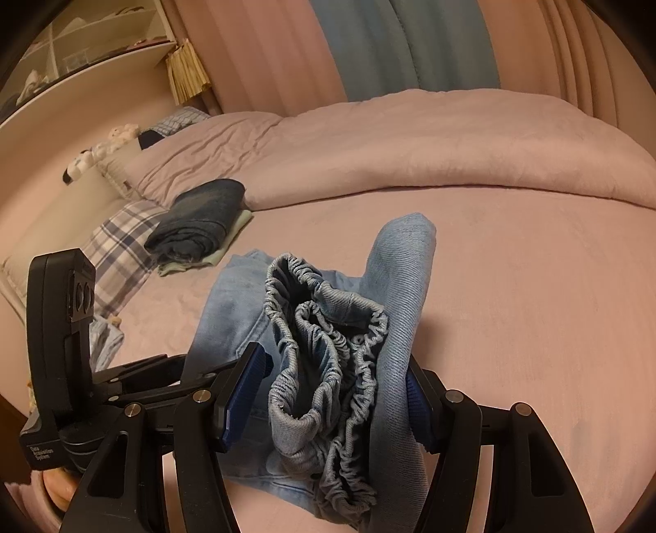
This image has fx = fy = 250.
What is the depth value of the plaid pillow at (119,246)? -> Somewhere near 531 mm.
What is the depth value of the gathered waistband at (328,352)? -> Somewhere near 103 mm.
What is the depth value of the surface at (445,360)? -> Somewhere near 199 mm.
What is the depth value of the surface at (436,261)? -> Somewhere near 293 mm.
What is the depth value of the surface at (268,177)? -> Somewhere near 555 mm.
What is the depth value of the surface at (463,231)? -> Somewhere near 315 mm.
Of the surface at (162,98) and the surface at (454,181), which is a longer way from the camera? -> Farther: the surface at (162,98)
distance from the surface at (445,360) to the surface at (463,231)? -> About 202 mm apart.
